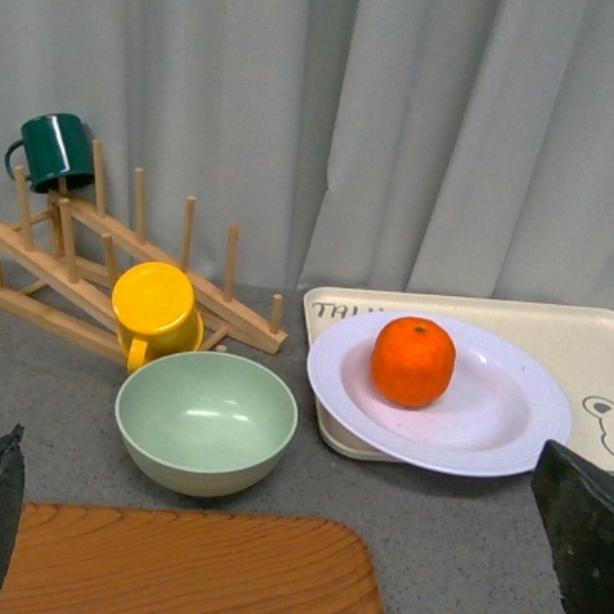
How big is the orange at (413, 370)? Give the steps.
True size ≈ 8.1 cm
Edge pixels: (413, 316), (413, 407)
Size in pixels = 407 − 316 = 91 px
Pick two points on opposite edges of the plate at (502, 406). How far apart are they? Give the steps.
True size ≈ 22.9 cm
Edge pixels: (310, 350), (566, 435)
Size in pixels = √((566 − 310)² + (435 − 350)²) = 270 px
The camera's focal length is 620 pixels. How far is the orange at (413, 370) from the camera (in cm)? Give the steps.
Depth = focal length × true size ÷ size in pixels = 620 × 8.1 ÷ 91 = 55.2 cm
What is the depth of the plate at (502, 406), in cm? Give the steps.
Depth = focal length × true size ÷ size in pixels = 620 × 22.9 ÷ 270 = 52.6 cm
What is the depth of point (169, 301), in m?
0.502
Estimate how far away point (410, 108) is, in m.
0.619
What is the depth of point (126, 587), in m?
0.385
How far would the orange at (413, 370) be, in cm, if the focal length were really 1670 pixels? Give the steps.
Depth = focal length × true size ÷ size in pixels = 1670 × 8.1 ÷ 91 = 148.6 cm
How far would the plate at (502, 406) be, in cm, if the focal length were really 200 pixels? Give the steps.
Depth = focal length × true size ÷ size in pixels = 200 × 22.9 ÷ 270 = 17.0 cm
